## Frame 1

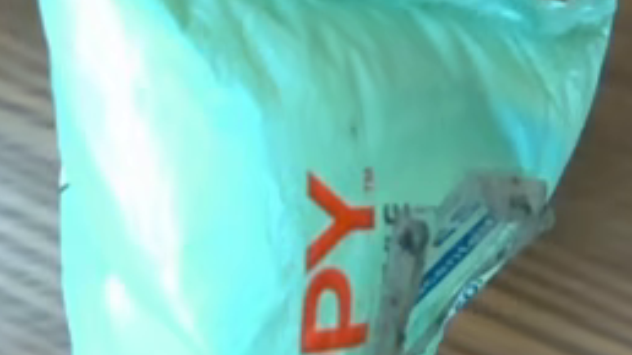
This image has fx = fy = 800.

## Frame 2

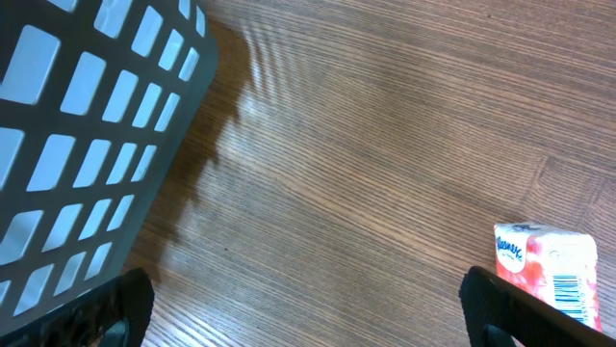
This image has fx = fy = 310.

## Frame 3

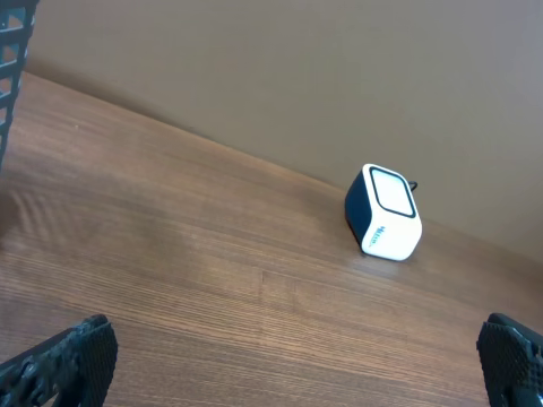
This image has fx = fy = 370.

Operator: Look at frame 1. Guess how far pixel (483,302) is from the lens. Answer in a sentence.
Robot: It's roughly 18.6 cm from the lens.
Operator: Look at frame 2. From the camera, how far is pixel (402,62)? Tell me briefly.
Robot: Somewhere near 22.9 cm.
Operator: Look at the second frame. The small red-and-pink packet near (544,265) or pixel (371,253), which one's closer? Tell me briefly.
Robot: The small red-and-pink packet near (544,265), I think.
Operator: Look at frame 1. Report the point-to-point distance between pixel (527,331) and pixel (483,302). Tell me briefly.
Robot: approx 1.2 cm
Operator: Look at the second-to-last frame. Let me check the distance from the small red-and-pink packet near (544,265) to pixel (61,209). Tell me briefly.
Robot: approx 24.8 cm
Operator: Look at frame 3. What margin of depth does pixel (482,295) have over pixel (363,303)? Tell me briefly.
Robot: Looks like 12.7 cm.
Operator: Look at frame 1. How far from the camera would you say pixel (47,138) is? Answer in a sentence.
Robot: Its depth is about 18.6 cm.
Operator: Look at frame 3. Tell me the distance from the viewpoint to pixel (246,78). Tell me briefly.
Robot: Approximately 56.8 cm.
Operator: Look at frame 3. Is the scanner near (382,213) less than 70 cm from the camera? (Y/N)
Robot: Y.
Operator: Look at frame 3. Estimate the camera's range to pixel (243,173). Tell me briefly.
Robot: Around 56.5 cm.
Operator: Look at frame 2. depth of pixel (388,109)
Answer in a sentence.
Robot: Its depth is about 23.0 cm.
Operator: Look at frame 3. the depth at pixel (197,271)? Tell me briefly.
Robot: 35.6 cm.
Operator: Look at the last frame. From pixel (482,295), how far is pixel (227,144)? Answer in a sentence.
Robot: I get 47.3 cm.
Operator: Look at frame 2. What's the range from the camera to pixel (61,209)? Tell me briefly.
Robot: Estimated at 15.1 cm.
